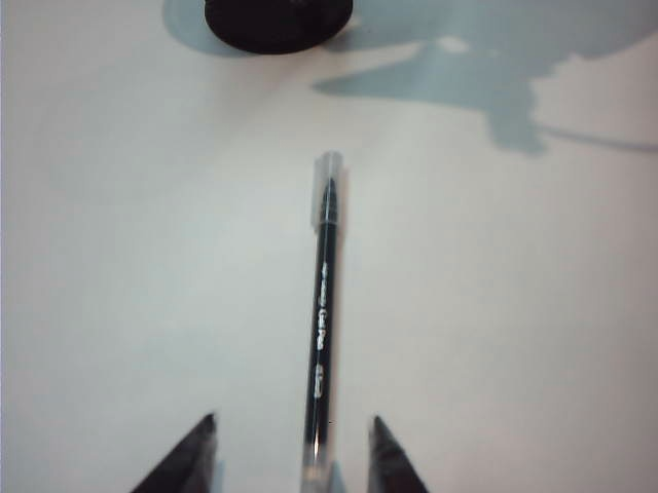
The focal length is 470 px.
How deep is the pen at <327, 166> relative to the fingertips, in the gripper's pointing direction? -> Approx. 13.4cm.
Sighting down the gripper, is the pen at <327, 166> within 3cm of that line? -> yep
